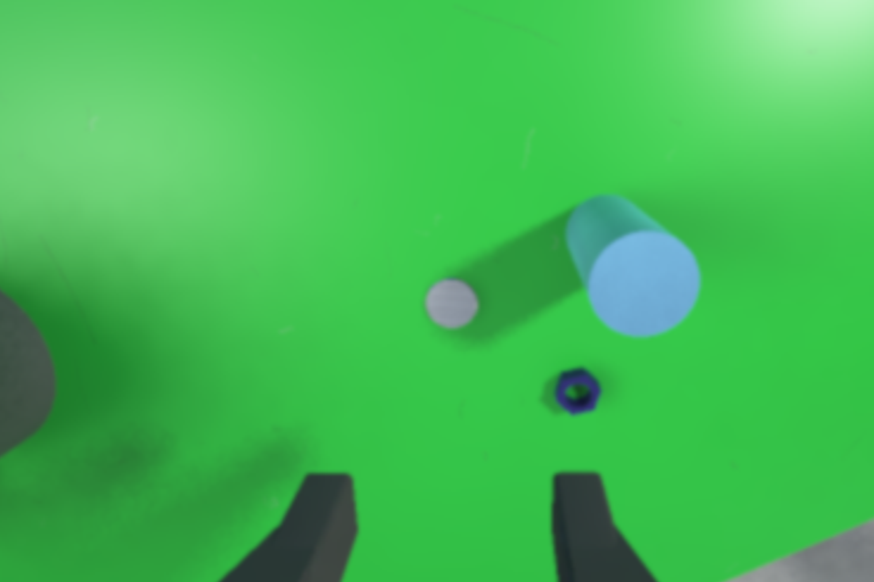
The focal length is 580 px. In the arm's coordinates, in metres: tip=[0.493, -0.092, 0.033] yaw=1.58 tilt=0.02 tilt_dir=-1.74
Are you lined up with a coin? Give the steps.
Coin: pixel (452, 302)
Spot straight below the gripper: (482, 307)
Error right in the picture ≈ -0.012 m
Error up in the picture ≈ 0.002 m
Picture right, in the arm's axes = (cos(yaw), sin(yaw)) = (cos(1.58), sin(1.58)) = (-0.009, 1.000)
Picture up, in the arm's axes = (-sin(yaw), cos(yaw)) = (-1.000, -0.009)
Move = error right · picture right + error up · picture up = -0.012 · (-0.009, 1.000) + 0.002 · (-1.000, -0.009) = (-0.002, -0.012) m
Goal = tip + move = (0.493, -0.092) + (-0.002, -0.012) = (0.491, -0.104) m
Length of the move = √((-0.002)² + (-0.012)²) = 0.012 m
Lined up (within 0.02 m)? 0.012 < 0.02, so yes
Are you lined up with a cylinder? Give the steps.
Cylinder: pixel (630, 267)
Spot straight below the gripper: (482, 307)
Error right in the picture ≈ 0.042 m
Error up in the picture ≈ 0.034 m
Picture right, in the arm's axes = (cos(yaw), sin(yaw)) = (cos(1.58), sin(1.58)) = (-0.009, 1.000)
Picture up, in the arm's axes = (-sin(yaw), cos(yaw)) = (-1.000, -0.009)
Move = error right · picture right + error up · picture up = 0.042 · (-0.009, 1.000) + 0.034 · (-1.000, -0.009) = (-0.034, 0.042) m
Goal = tip + move = (0.493, -0.092) + (-0.034, 0.042) = (0.459, -0.050) m
Length of the move = √((-0.034)² + 0.042²) = 0.054 m
Lined up (within 0.02 m)? 0.054 ≥ 0.02, so no
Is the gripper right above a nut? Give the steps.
Nut: pixel (578, 402)
Spot straight below the gripper: (482, 307)
Error right in the picture ≈ 0.038 m
Error up in the picture ≈ -0.039 m
Picture right, in the arm's axes = (cos(yaw), sin(yaw)) = (cos(1.58), sin(1.58)) = (-0.009, 1.000)
Picture up, in the arm's axes = (-sin(yaw), cos(yaw)) = (-1.000, -0.009)
Move = error right · picture right + error up · picture up = 0.038 · (-0.009, 1.000) + (-0.039) · (-1.000, -0.009) = (0.039, 0.038) m
Goal = tip + move = (0.493, -0.092) + (0.039, 0.038) = (0.532, -0.054) m
Length of the move = √(0.039² + 0.038²) = 0.054 m
Lined up (within 0.02 m)? 0.054 ≥ 0.02, so no
